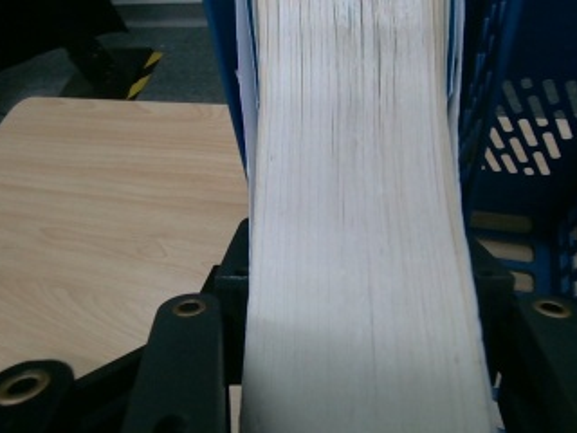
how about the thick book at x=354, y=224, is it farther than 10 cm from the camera nope
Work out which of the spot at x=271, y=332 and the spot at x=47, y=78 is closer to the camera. the spot at x=271, y=332
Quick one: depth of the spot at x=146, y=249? about 37.6 cm
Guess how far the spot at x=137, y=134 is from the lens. about 45.7 cm
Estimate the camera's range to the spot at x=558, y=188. about 26.2 cm
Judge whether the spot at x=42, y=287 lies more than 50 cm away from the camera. nope
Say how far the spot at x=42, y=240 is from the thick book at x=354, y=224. about 42.8 cm
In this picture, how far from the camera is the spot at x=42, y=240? about 41.2 cm
